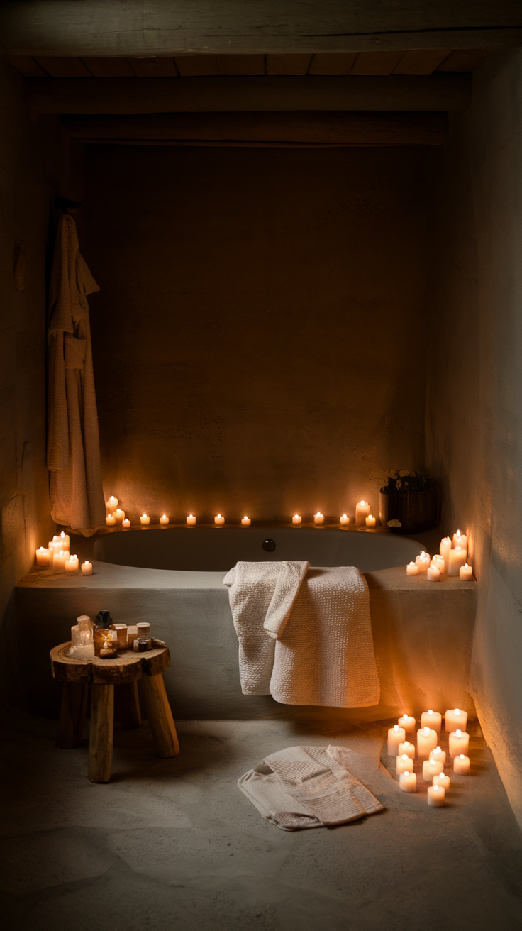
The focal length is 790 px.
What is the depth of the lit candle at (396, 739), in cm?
255.9
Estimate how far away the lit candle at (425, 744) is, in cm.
251.4
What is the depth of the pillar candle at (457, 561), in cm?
291.4
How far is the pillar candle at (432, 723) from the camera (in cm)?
267.0
